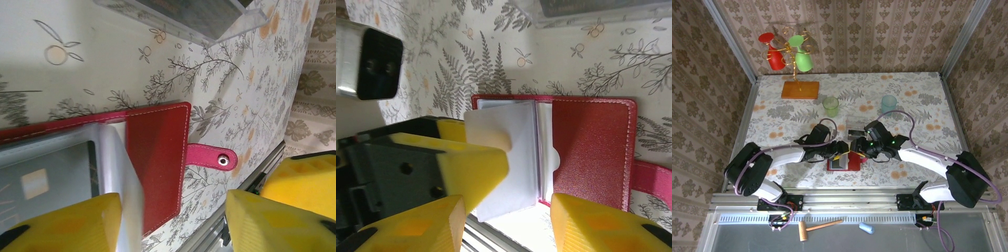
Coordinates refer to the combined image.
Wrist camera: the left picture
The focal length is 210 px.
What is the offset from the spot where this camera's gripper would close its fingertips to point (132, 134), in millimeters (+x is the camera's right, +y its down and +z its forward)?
(-24, -30, 28)

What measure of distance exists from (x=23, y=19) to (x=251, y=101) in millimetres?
273

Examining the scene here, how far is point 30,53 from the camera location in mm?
78

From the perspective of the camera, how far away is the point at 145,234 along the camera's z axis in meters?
0.160

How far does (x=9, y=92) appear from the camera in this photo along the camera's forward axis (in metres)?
0.076

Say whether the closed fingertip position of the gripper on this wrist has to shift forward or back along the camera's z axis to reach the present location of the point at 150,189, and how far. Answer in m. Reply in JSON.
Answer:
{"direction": "forward", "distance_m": 0.054}

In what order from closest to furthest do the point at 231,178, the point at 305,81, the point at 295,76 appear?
1. the point at 231,178
2. the point at 295,76
3. the point at 305,81

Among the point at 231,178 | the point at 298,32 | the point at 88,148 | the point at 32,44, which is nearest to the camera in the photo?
the point at 32,44

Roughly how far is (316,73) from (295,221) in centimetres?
62.8

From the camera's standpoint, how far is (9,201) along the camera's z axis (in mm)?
83

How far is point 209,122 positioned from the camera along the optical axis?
0.207 meters

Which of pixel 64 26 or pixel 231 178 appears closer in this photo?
pixel 64 26

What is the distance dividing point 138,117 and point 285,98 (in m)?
0.450

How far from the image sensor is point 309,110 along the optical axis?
1.896 feet

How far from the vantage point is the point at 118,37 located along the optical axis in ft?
0.344

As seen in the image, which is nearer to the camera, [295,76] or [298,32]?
[298,32]

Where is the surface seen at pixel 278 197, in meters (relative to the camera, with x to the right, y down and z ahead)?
(0.062, 0.040, 0.115)

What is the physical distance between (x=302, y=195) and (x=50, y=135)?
13.5 cm

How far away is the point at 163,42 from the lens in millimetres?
130

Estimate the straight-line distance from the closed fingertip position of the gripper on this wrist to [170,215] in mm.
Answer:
94

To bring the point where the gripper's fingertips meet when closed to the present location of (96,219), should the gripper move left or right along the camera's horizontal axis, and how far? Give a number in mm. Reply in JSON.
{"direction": "left", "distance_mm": 26}

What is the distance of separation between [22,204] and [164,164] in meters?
0.088

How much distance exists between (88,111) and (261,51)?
0.819ft

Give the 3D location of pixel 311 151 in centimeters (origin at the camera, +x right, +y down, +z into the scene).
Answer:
(41.6, 7.4, 59.6)

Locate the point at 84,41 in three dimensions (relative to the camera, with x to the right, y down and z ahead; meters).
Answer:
(-0.039, -0.039, 0.093)

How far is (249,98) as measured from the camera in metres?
0.283

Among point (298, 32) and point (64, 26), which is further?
point (298, 32)
